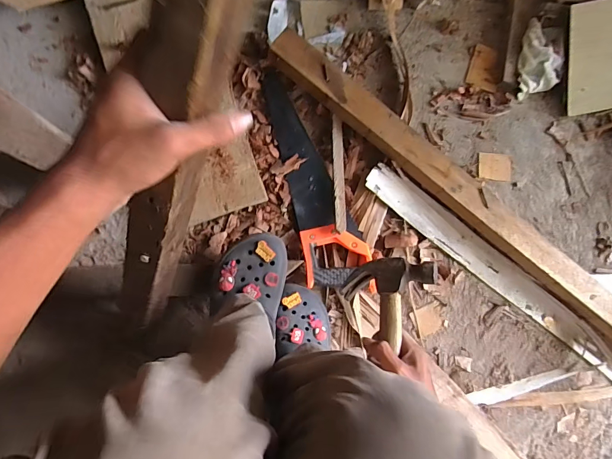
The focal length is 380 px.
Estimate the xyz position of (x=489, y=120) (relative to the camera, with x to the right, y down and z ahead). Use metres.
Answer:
(0.371, -0.221, 0.751)

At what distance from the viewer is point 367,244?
675mm

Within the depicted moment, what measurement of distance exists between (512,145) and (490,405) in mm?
511

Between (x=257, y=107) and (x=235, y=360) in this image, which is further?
(x=257, y=107)

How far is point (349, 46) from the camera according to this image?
74.1 cm

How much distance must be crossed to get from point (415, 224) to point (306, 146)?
249 millimetres

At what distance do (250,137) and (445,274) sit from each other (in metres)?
0.44

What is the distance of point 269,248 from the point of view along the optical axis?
0.57 m

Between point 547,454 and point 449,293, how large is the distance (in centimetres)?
37.7

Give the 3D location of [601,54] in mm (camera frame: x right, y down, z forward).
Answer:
(574, -341, 713)

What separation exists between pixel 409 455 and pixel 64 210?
23.9 cm

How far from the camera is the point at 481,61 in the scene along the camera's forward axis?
0.76 metres

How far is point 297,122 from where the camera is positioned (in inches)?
27.30

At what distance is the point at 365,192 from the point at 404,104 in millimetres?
194

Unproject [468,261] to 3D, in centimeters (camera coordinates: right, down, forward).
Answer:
(31.1, 6.2, 70.8)

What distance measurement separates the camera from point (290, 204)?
67.7 centimetres

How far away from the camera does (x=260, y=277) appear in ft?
1.86

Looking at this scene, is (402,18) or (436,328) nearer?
(436,328)

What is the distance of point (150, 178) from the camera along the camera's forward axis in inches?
10.37

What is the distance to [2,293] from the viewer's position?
0.797 ft

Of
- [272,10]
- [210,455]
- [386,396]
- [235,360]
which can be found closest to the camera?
[210,455]

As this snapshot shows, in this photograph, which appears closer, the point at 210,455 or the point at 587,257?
the point at 210,455

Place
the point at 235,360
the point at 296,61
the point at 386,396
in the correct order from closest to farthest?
the point at 386,396, the point at 235,360, the point at 296,61
